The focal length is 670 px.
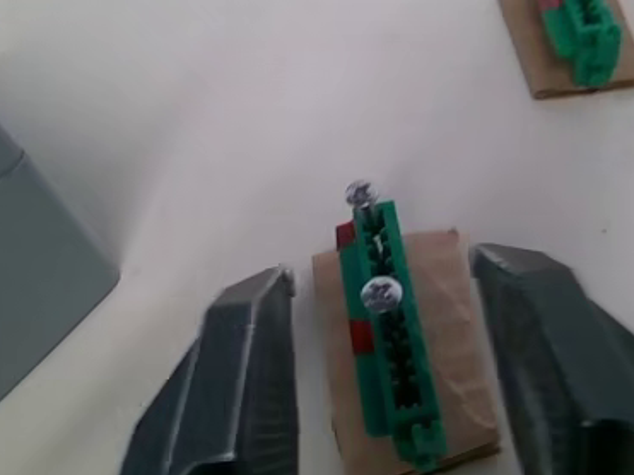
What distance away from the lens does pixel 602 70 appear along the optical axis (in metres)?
0.146

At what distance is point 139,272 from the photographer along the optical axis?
14.7 centimetres

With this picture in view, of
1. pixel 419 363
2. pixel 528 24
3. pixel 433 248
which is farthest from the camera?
pixel 528 24

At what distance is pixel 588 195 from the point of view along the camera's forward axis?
0.454 feet

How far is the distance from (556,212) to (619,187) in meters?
0.015

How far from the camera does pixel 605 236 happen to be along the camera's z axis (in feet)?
0.433

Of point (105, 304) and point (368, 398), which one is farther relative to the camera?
point (105, 304)

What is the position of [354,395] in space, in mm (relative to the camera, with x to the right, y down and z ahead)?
(7, 27, 116)

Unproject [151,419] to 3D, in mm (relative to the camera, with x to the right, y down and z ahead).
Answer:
(-17, 19, 69)

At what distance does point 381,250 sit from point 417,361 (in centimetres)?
2.1

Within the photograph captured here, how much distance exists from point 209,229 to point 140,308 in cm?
2.3

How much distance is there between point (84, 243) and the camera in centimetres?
13.4

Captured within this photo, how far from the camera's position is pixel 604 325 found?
0.071 metres

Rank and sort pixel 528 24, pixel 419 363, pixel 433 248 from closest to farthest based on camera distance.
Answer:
pixel 419 363 < pixel 433 248 < pixel 528 24

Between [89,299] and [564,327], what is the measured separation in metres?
0.103

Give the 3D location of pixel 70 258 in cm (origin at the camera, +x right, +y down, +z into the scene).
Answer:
(-4.8, 0.4, 13.3)

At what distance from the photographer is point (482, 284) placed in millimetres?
102

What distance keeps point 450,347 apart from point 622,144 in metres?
0.066

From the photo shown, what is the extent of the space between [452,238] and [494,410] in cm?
3.4

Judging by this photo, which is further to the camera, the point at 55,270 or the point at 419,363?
the point at 55,270

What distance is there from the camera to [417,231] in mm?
139

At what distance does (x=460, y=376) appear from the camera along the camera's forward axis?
0.114 m

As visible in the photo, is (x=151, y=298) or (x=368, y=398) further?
(x=151, y=298)
